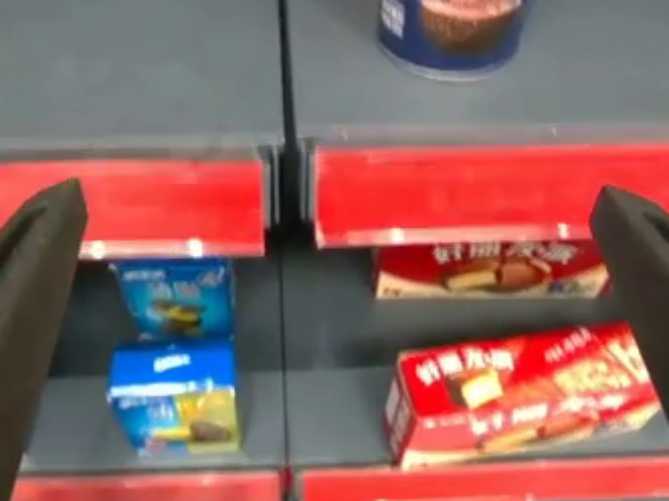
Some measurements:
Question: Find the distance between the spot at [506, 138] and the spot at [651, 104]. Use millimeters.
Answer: Somewhere around 72 mm.

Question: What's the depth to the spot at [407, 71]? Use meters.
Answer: Roughly 0.305 m.

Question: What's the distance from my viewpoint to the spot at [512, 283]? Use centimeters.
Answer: 69.5 cm from the camera.

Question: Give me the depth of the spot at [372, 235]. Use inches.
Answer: 11.5 in from the camera.

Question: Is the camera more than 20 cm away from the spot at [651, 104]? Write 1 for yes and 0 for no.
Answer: 1

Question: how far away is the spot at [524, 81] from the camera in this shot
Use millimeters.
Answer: Somewhere near 305 mm.

